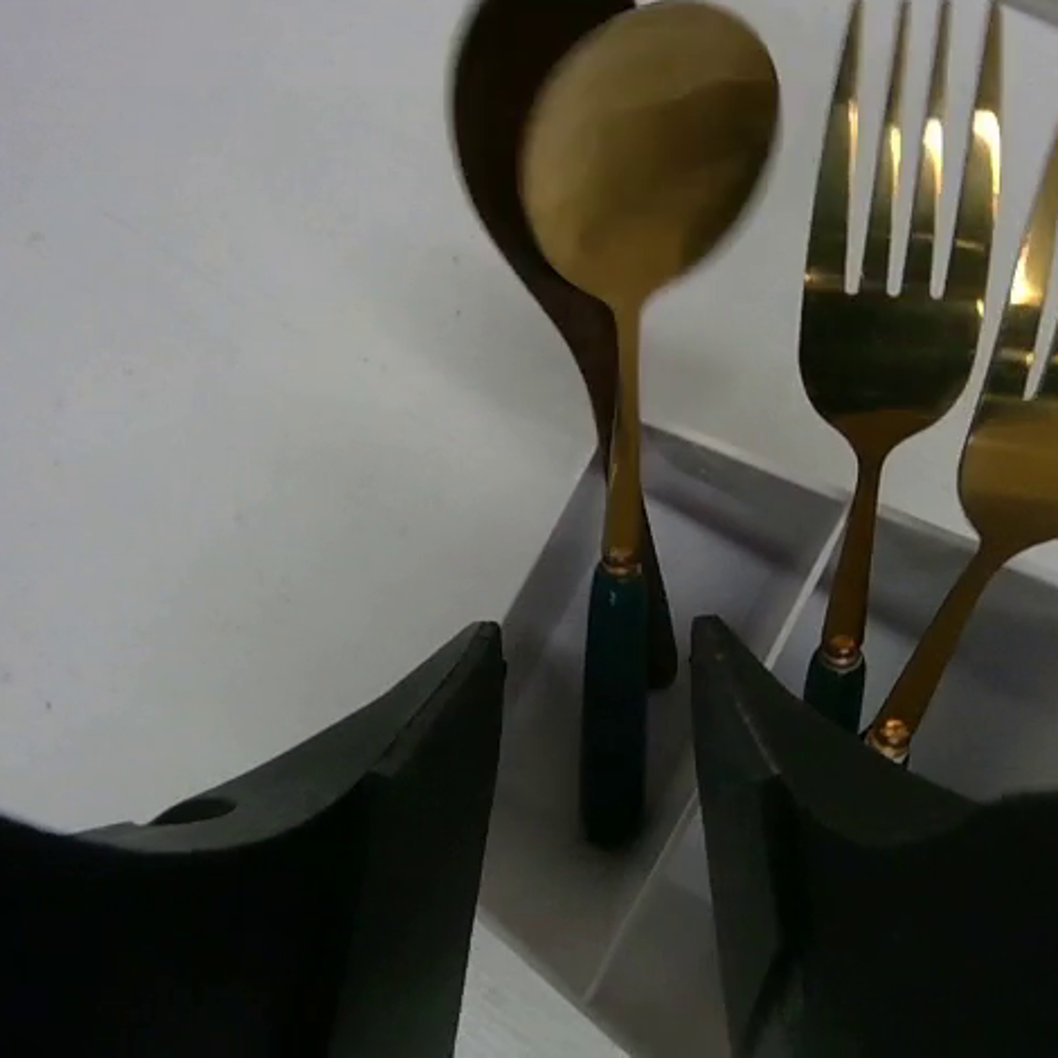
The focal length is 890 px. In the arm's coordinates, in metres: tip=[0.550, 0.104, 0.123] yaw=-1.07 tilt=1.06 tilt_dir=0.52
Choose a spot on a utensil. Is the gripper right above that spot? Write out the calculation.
Utensil: pixel (885, 359)
Going straight down, the gripper lands at: (622, 657)
Gap right in the image ≈ 0.043 m
Gap up in the image ≈ 0.038 m
Image right, in the arm's axes = (cos(yaw), sin(yaw)) = (cos(-1.07), sin(-1.07)) = (0.480, -0.877)
Image up, in the arm's axes = (-sin(yaw), cos(yaw)) = (0.877, 0.480)
Move = gap right · image right + gap up · image up = 0.043 · (0.480, -0.877) + 0.038 · (0.877, 0.480) = (0.054, -0.019) m
New position = tip + move = (0.550, 0.104) + (0.054, -0.019) = (0.604, 0.085) m
Length of the move = √(0.054² + (-0.019)²) = 0.057 m
Lined up (within 0.02 m)? 0.057 ≥ 0.02, so no
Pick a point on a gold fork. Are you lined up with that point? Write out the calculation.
Gold fork: pixel (1052, 462)
Going straight down, the gripper lands at: (622, 657)
Gap right in the image ≈ 0.067 m
Gap up in the image ≈ 0.023 m
Image right, in the arm's axes = (cos(yaw), sin(yaw)) = (cos(-1.07), sin(-1.07)) = (0.480, -0.877)
Image up, in the arm's axes = (-sin(yaw), cos(yaw)) = (0.877, 0.480)
Move = gap right · image right + gap up · image up = 0.067 · (0.480, -0.877) + 0.023 · (0.877, 0.480) = (0.052, -0.048) m
New position = tip + move = (0.550, 0.104) + (0.052, -0.048) = (0.602, 0.056) m
Length of the move = √(0.052² + (-0.048)²) = 0.071 m
Lined up (within 0.02 m)? 0.071 ≥ 0.02, so no
